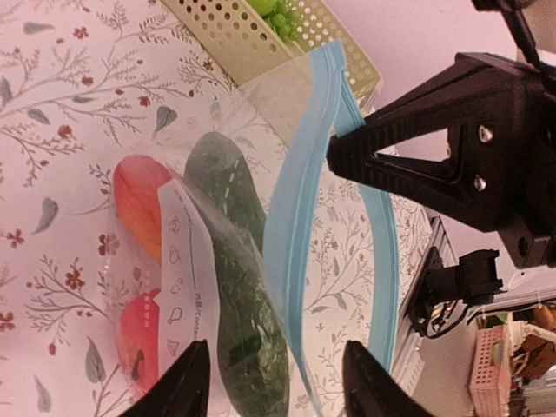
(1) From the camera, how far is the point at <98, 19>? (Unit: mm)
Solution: It's roughly 219 millimetres from the lens.
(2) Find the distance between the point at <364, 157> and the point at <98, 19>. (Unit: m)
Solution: 0.288 metres or so.
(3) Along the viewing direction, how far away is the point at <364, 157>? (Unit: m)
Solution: Its depth is about 0.114 metres.
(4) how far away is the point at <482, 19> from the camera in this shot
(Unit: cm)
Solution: Maybe 39.4 centimetres.
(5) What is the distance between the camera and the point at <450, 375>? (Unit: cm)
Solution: It's about 47.9 centimetres away.
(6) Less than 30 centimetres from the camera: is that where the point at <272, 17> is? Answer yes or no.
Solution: no
